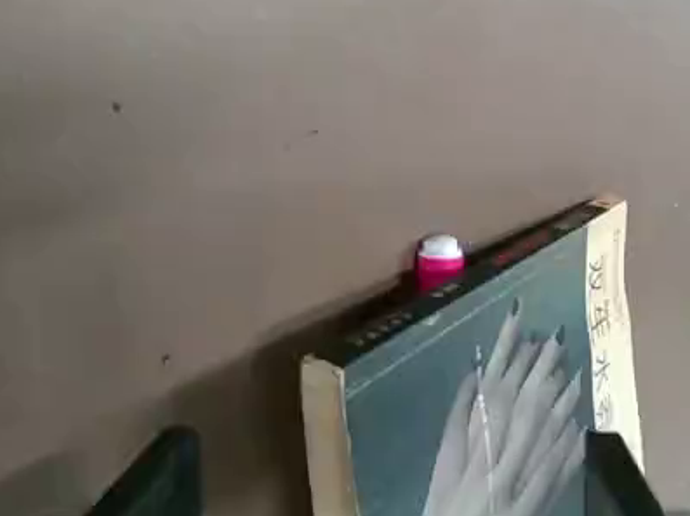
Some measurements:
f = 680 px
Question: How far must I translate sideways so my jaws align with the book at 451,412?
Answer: Right by 13 mm

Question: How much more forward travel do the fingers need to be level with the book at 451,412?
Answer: Approximately 44 mm

